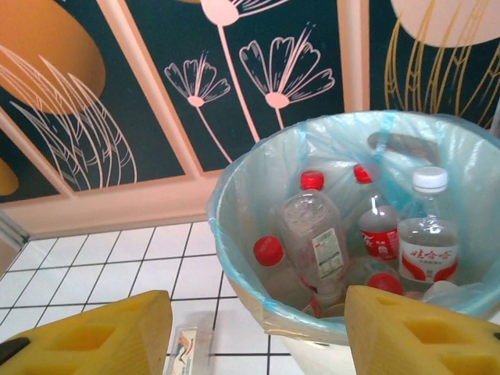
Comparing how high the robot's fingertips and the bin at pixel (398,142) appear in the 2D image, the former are lower.
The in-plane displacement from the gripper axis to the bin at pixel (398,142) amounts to 17 cm right and 4 cm down.
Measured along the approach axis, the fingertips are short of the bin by 28 cm.
